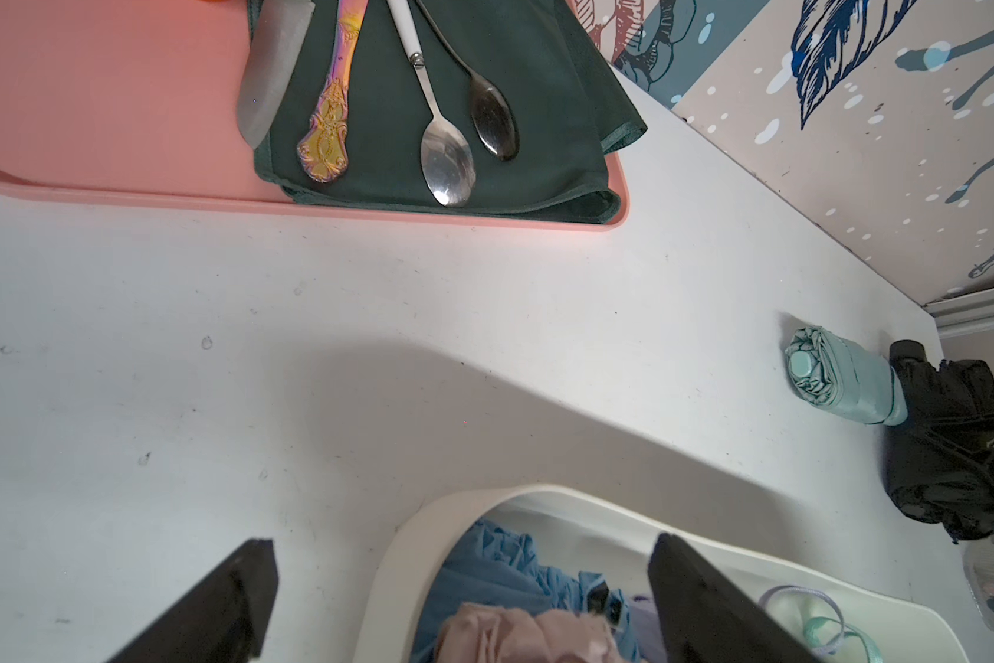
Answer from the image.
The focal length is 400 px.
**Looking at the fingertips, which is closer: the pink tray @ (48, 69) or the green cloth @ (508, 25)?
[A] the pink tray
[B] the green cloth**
A

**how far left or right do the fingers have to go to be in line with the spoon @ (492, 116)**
Right by 0.8 in

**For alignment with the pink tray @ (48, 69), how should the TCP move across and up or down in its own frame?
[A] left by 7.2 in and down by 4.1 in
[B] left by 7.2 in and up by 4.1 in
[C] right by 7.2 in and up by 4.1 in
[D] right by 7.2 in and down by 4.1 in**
B

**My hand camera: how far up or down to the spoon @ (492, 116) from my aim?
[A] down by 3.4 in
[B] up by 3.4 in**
B

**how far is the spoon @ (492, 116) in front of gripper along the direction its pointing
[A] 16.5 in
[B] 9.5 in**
B

